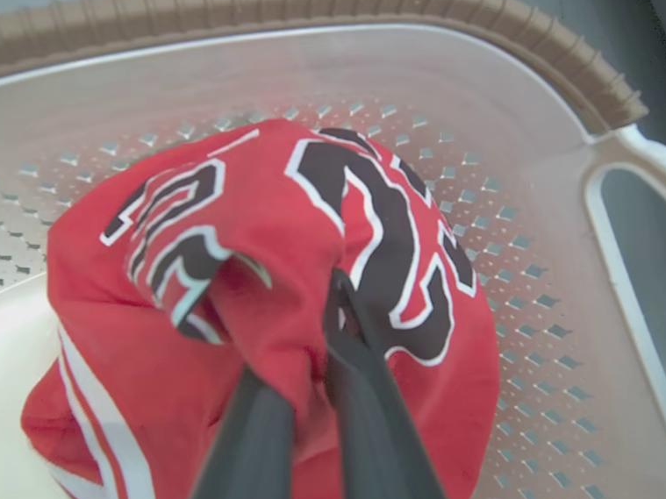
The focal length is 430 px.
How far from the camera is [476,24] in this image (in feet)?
0.393

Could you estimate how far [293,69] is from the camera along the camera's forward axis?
12.6cm

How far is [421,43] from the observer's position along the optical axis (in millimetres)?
124

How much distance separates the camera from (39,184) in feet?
0.452

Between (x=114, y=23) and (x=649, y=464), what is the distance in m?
0.201

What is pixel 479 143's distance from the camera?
15.1cm

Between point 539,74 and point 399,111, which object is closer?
point 539,74

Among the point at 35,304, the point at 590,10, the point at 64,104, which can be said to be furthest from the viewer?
the point at 590,10

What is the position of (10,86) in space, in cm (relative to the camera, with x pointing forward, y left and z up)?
(9.6, 7.5, 3.8)

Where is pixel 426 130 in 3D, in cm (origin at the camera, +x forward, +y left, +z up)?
(15.8, -3.5, 4.4)

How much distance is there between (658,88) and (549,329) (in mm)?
293

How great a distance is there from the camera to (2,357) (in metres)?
0.204

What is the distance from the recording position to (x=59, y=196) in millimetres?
150

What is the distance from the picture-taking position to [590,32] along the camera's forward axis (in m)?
0.327

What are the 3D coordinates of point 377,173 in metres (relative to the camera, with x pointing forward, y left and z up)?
(0.115, -0.012, 0.021)

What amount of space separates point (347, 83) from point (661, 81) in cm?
33.4

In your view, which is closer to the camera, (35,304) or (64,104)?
(64,104)

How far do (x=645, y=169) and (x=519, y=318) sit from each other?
0.075 meters

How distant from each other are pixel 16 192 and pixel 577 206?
0.182 meters

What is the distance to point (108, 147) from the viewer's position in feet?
0.442

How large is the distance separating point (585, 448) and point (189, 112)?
18.4 cm

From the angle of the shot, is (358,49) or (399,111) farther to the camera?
(399,111)

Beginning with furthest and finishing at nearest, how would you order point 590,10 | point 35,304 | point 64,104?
point 590,10, point 35,304, point 64,104
